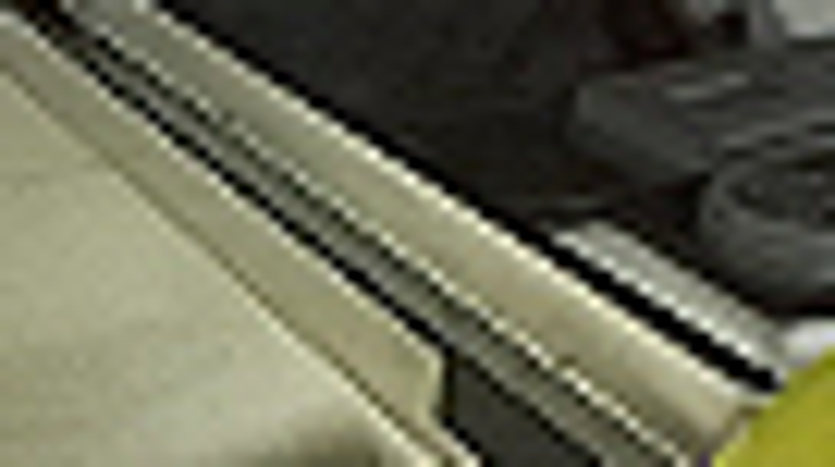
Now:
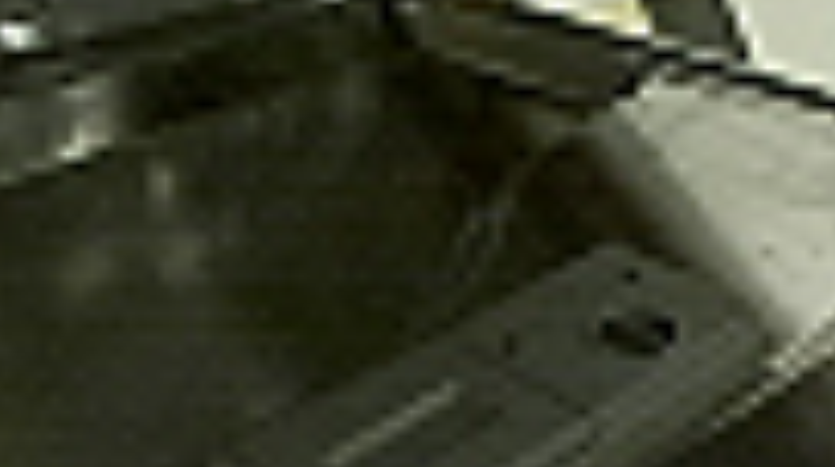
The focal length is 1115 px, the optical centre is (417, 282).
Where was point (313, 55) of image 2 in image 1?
out of view
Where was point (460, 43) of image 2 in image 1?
out of view
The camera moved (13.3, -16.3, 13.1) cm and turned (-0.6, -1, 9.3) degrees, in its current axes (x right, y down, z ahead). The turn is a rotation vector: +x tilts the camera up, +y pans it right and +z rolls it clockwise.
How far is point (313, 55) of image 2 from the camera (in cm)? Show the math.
In image 1: out of view, so can't triangulate
Estimated depth ≈ 79.0 cm
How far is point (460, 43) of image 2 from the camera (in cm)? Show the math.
In image 1: out of view, so can't triangulate
Estimated depth ≈ 77.3 cm
